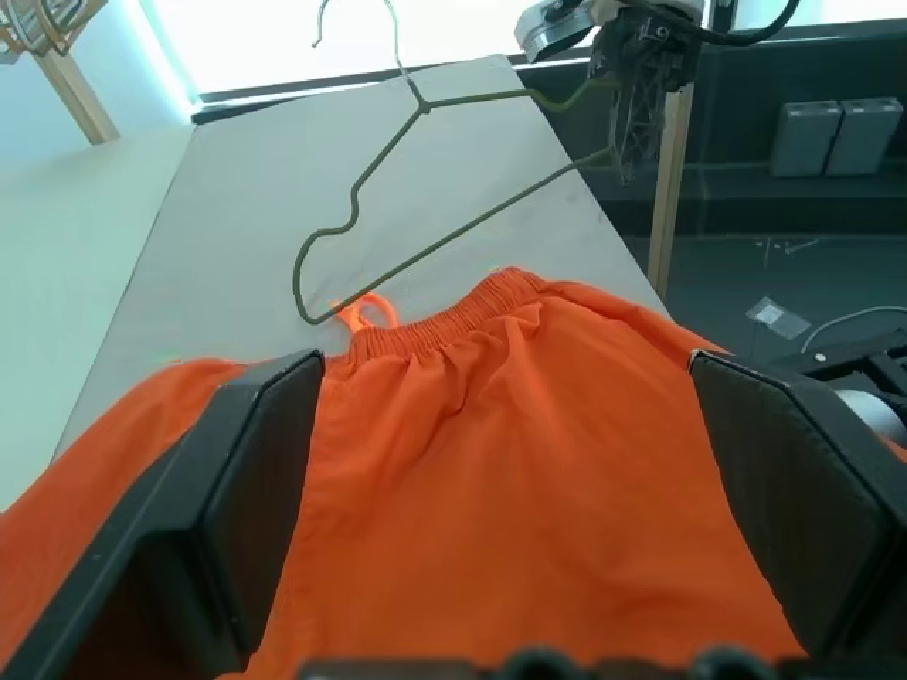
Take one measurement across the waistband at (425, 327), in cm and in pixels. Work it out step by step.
Physical size ~ 12.6 cm
Edge pixels: (342, 364), (540, 278)
Size in the image = sqrt((540 - 342)**2 + (364 - 278)**2) = 216 px
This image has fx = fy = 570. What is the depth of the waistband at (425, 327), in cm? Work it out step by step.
Depth = focal length * physical size / size in the image = 570 * 12.6 / 216 = 33.2 cm
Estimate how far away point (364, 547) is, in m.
0.252
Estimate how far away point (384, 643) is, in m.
0.221
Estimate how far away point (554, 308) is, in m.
0.302
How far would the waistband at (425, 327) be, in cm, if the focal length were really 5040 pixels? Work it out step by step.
Depth = focal length * physical size / size in the image = 5040 * 12.6 / 216 = 294.0 cm
